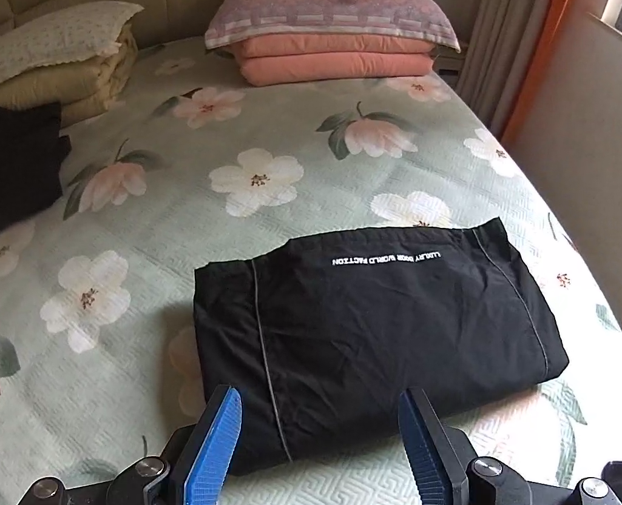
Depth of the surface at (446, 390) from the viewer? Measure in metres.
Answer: 0.413 metres
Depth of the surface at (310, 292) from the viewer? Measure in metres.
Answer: 0.470 metres
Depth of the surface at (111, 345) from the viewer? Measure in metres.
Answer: 0.523 metres
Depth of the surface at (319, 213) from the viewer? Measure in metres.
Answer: 0.715 metres
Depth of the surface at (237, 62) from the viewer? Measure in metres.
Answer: 1.023 metres
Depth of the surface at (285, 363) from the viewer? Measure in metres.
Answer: 0.433 metres
